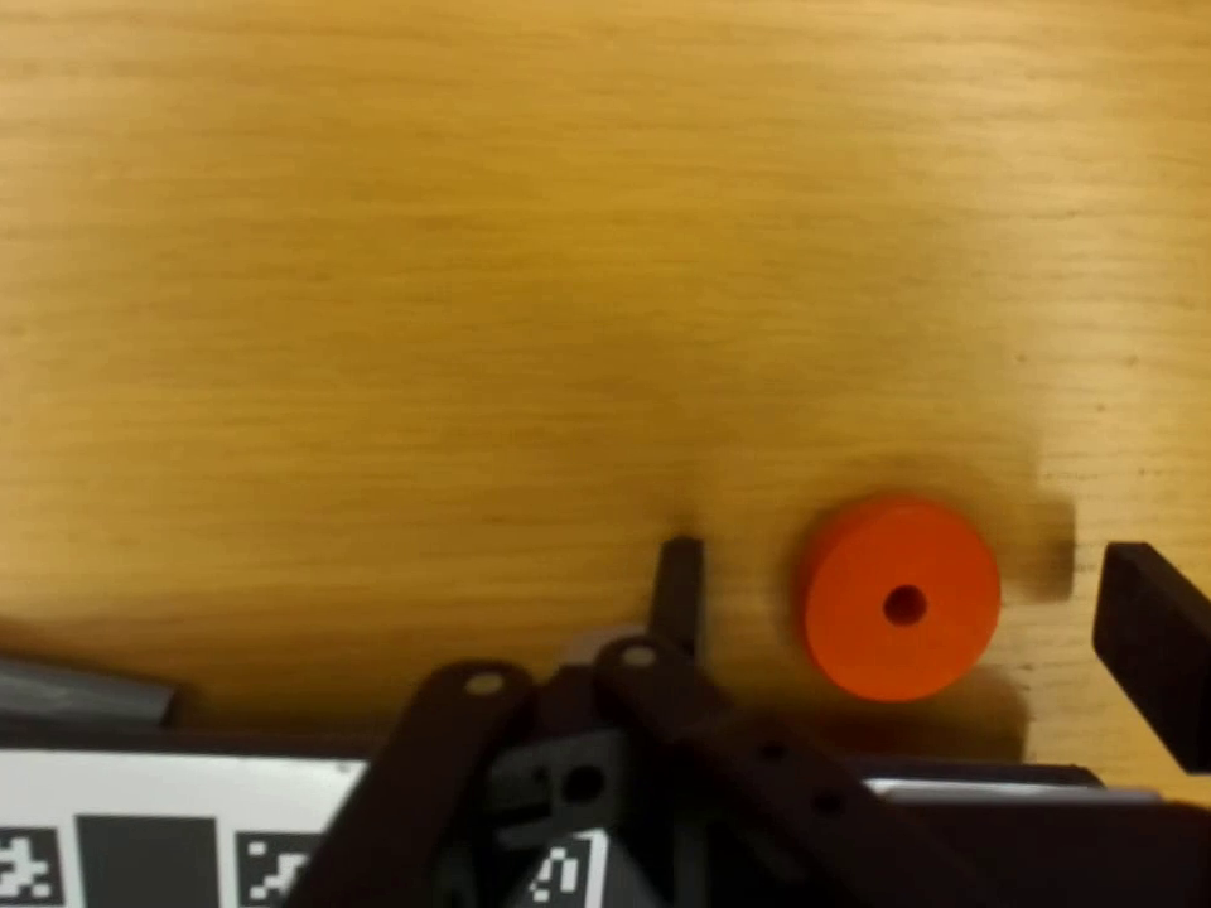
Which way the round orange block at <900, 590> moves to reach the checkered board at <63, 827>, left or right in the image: left.
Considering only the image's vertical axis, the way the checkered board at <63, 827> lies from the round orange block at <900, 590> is down.
